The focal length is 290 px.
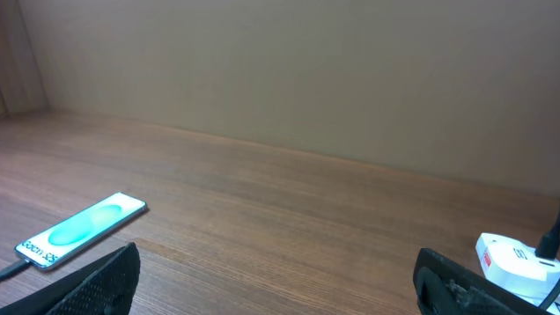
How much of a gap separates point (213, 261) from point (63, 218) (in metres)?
0.237

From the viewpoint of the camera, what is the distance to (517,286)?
28.2cm

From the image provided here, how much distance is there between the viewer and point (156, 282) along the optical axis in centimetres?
30.9

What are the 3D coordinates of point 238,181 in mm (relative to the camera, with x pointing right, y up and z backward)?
(-75, -44, -515)

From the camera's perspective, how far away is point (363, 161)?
616mm

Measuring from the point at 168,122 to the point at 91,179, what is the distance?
0.296 metres

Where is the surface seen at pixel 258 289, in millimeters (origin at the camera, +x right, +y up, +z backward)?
(-23, -142, -307)

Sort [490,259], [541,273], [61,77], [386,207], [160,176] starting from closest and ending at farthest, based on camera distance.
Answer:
[541,273], [490,259], [386,207], [160,176], [61,77]

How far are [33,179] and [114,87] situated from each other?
0.370 metres

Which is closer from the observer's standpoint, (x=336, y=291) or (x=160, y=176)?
(x=336, y=291)

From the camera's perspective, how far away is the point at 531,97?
0.476 metres

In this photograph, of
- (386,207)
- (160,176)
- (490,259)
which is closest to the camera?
(490,259)

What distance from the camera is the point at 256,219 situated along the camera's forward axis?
1.370 ft

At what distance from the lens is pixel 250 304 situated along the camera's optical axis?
11.45 inches

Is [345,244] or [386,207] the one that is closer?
[345,244]

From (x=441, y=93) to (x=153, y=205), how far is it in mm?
531

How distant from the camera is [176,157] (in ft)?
1.942

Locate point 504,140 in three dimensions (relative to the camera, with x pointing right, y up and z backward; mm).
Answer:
(404, 31, -512)

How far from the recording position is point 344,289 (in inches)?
12.25

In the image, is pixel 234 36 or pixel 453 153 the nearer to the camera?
pixel 453 153

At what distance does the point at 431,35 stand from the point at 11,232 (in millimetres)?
696

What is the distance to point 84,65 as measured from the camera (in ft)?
2.572

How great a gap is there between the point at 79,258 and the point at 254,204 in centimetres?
23.5
